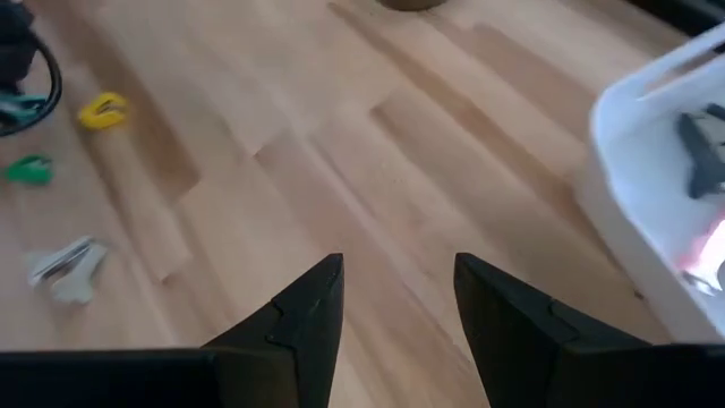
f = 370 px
closer one (the point at column 394, row 323, the point at column 16, row 341) - the point at column 394, row 323
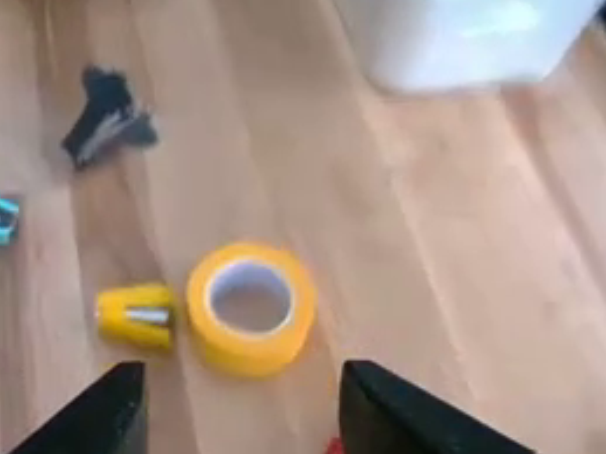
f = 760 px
closer one (the point at column 597, row 429, the point at column 602, row 129) - the point at column 597, row 429
